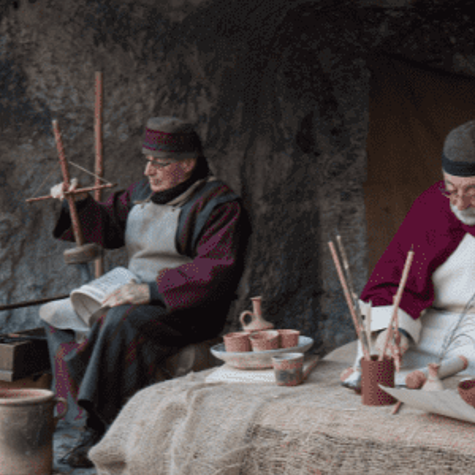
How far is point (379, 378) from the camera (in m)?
2.928
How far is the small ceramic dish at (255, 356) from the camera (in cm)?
339.6
